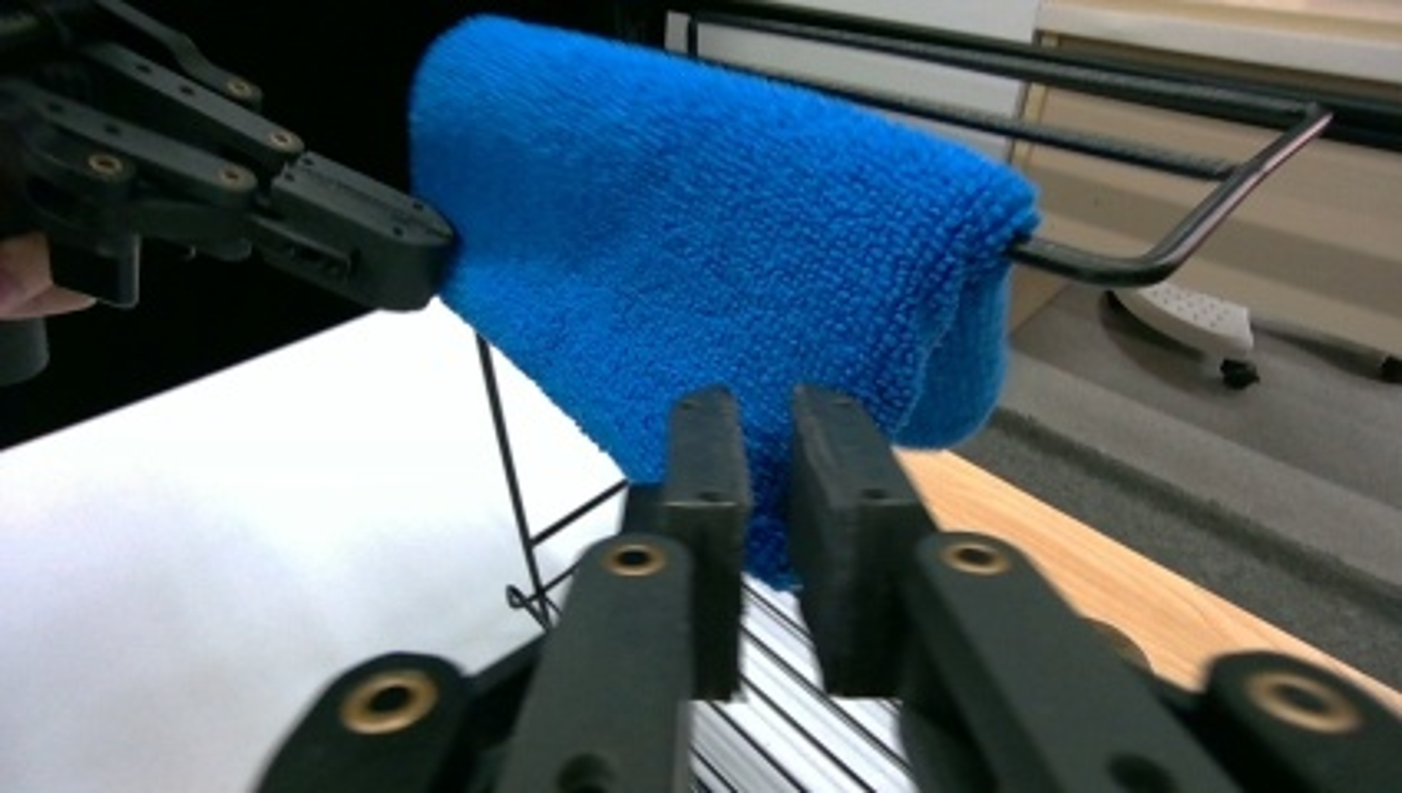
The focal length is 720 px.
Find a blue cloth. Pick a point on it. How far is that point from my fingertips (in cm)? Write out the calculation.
Where the fingertips would meet: pixel (756, 437), depth ≈ 11.2 cm
Blue cloth: pixel (739, 239), depth ≈ 13.7 cm
Forward = object depth − fingertip depth = 13.7 − 11.2 = 2.5 cm
Right of the fingertips ≈ -0.1 cm
Down from the fingertips ≈ -3.6 cm
Distance = √(forward² + right² + down²) = √(2.5² + (-0.1)² + (-3.6)²) = 4.4 cm
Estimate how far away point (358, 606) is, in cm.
37.1
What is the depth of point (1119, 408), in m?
1.451
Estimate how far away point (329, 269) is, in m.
0.180
